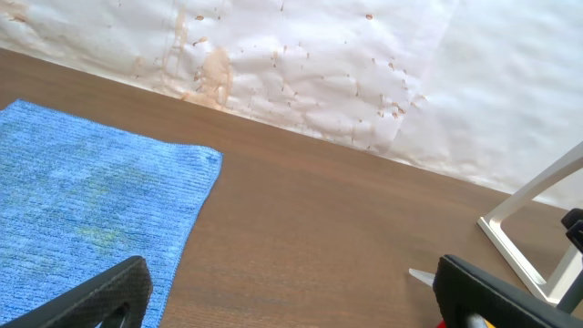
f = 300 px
Should you shift left or right to be lined up with the cloth at pixel (106, 187)? Tell me briefly.
Left, no doubt.
Give me the range from the camera to the cloth at pixel (106, 187). Tell me briefly.
Maybe 0.334 m.
